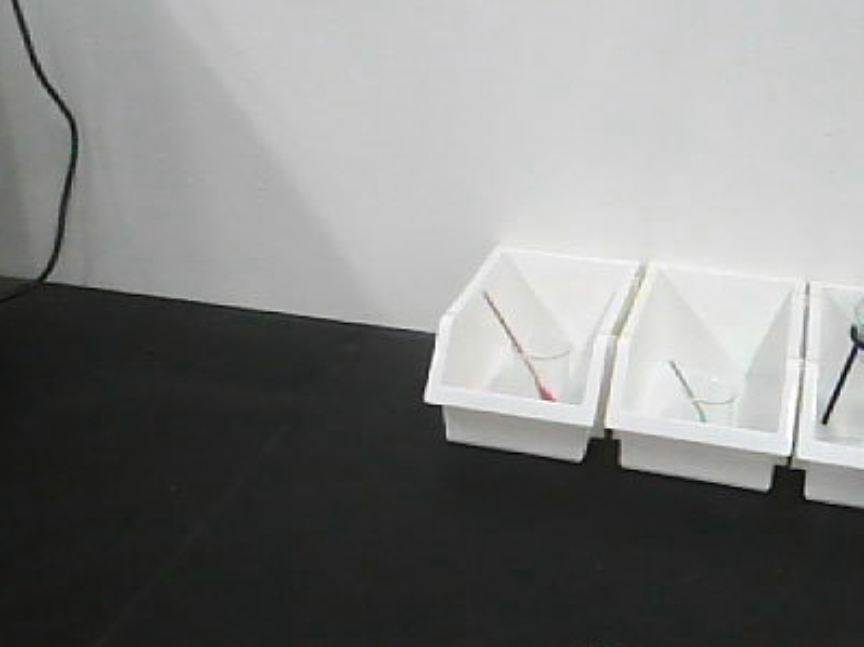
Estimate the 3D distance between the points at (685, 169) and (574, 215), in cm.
12.9
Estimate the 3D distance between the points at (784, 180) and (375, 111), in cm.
43.1
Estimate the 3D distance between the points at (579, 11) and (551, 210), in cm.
20.6
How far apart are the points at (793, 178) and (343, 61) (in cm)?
48.0
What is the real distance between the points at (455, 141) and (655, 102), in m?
0.217
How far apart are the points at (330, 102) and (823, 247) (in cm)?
53.8
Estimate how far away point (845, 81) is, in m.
0.989
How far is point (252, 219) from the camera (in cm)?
123.3
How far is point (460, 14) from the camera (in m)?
1.070
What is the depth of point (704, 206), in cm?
106.6
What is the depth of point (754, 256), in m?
1.068
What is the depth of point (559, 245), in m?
1.129
